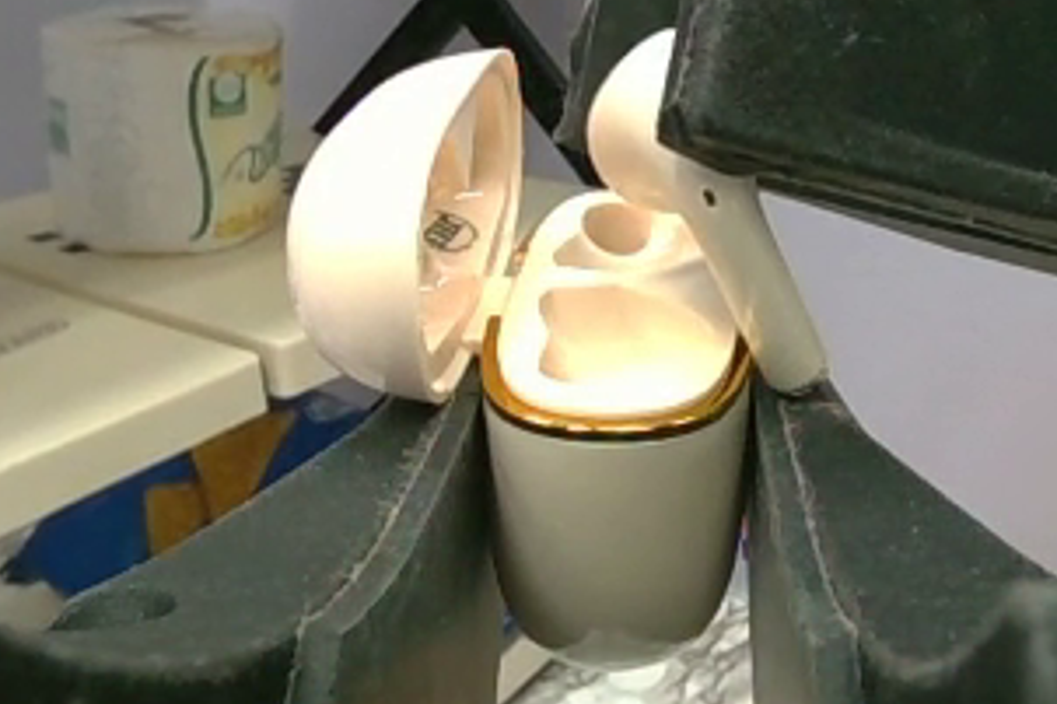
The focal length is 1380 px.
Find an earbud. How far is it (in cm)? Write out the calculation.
Location: (645, 169)
Opposite edges: (616, 68), (792, 391)
Apparent size = √((792 − 616)² + (391 − 68)²) = 368 px
Physical size ≈ 3.1 cm
Depth = focal length × physical size / apparent size = 1380 × 3.1 / 368 = 11.6 cm
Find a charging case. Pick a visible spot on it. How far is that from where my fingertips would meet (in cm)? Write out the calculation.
Where the fingertips would meet: at (629, 358), depth ≈ 14.9 cm
Charging case: at (596, 327), depth ≈ 11.8 cm
Forward = object depth − fingertip depth = 11.8 − 14.9 = -3.1 cm
Right of the fingertips ≈ -0.1 cm
Down from the fingertips ≈ -0.7 cm
Distance = √(forward² + right² + down²) = √((-3.1)² + (-0.1)² + (-0.7)²) = 3.2 cm
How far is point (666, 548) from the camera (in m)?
0.11
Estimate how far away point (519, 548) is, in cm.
11.4
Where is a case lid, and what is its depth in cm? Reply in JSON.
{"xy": [404, 211], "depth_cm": 10.6}
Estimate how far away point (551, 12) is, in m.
0.78
